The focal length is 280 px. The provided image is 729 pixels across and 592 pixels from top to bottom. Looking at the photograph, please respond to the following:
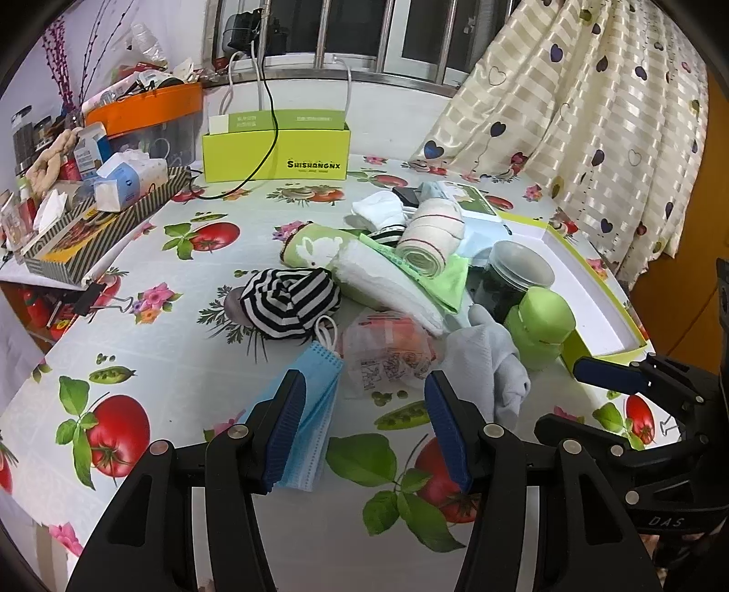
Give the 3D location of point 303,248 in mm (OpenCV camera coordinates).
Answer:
(-55, -53, 253)

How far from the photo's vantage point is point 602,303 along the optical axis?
0.957 feet

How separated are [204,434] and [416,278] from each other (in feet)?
0.629

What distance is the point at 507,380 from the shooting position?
14.9cm

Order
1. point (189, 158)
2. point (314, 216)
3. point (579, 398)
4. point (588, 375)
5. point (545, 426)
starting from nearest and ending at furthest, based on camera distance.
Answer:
point (545, 426)
point (588, 375)
point (579, 398)
point (314, 216)
point (189, 158)

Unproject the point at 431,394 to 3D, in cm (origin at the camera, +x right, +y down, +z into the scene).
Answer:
(2.9, 3.7, 11.1)

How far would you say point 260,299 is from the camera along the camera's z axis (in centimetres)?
20.6

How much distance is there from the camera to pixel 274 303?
0.648 ft

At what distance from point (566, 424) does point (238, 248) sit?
330mm

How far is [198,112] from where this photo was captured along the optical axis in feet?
1.542

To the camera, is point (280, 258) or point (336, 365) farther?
point (280, 258)

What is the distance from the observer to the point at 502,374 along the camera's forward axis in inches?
6.15

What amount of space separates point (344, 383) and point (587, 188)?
3.047ft

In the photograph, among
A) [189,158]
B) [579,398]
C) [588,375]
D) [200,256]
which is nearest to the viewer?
[588,375]

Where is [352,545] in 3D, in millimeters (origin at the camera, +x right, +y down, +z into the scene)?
(-6, 133, 113)

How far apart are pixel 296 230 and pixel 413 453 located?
0.218 m

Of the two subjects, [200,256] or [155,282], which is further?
[200,256]

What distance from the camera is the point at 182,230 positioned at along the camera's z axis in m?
0.309

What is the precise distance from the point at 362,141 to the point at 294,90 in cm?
21.2

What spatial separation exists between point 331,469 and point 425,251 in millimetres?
171

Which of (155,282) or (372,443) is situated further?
(155,282)

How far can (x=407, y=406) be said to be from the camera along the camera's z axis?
18.3cm

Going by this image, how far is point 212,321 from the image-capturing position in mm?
215
